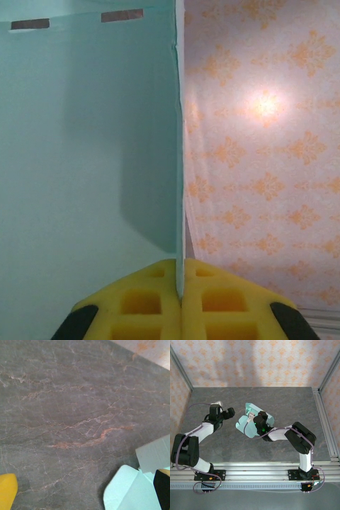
**What is the distance between the camera and the card at pixel (64, 156)? In cm, please.**
The camera is 15.7 centimetres from the card at pixel (64, 156).

**What is the distance between the camera and point (252, 271)? In cm, please.**
The camera is 60.4 centimetres from point (252, 271).

**What is the distance between the camera and point (5, 321)? In cm, please.**
The camera is 15.4 centimetres from point (5, 321).

**What is the distance between the camera and point (251, 49)? In cm, please.**
The camera is 38.1 centimetres from point (251, 49).

**What is the distance between the camera and point (70, 41)? In cm, please.**
The camera is 15.7 centimetres from point (70, 41).

**What is the distance between the camera and point (66, 286)? In cm, please.**
The camera is 14.7 centimetres from point (66, 286).

**Checking: how far is point (237, 242) from my camera right now? In cm, please.**
Estimated at 57.2 centimetres.

